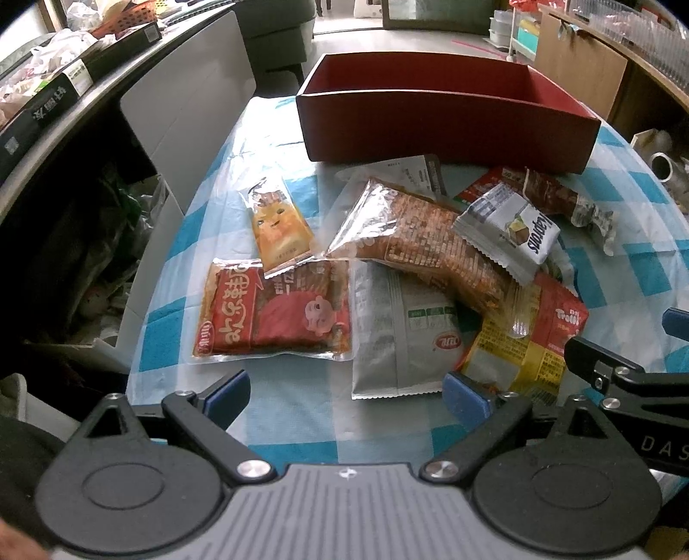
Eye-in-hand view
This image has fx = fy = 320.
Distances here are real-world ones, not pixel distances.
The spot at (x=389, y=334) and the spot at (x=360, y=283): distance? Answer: 33 mm
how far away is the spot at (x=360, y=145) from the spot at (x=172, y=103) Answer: 394 mm
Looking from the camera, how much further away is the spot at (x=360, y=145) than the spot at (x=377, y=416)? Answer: 41 mm
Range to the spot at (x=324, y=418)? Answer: 169 mm
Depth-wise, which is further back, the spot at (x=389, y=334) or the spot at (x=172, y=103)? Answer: the spot at (x=172, y=103)
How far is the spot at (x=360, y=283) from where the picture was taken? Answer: 180 mm
